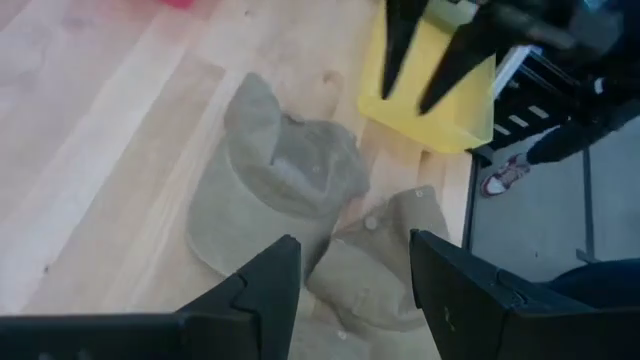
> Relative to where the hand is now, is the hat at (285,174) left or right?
Left.
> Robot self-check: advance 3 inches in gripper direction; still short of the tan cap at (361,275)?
Yes.
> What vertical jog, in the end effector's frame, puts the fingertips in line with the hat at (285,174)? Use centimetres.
4.0 centimetres down.
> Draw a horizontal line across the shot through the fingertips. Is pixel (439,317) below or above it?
Below.
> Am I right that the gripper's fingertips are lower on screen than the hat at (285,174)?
Yes.
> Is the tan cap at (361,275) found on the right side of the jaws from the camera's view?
Yes.
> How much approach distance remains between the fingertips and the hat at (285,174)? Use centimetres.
Approximately 19.0 centimetres.
